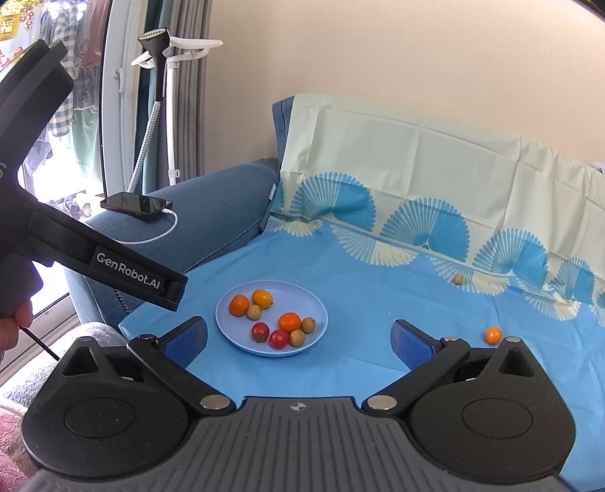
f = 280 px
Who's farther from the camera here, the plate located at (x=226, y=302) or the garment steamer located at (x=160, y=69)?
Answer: The garment steamer.
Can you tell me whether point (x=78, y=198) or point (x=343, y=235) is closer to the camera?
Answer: Point (x=343, y=235).
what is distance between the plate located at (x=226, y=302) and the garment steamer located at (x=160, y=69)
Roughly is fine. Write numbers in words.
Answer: Seventy-six centimetres.
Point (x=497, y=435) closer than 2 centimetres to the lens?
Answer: No.
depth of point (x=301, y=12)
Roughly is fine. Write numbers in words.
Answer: Seventy-four centimetres.
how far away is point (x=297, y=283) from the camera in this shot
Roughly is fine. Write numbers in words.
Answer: Fifty-nine centimetres.
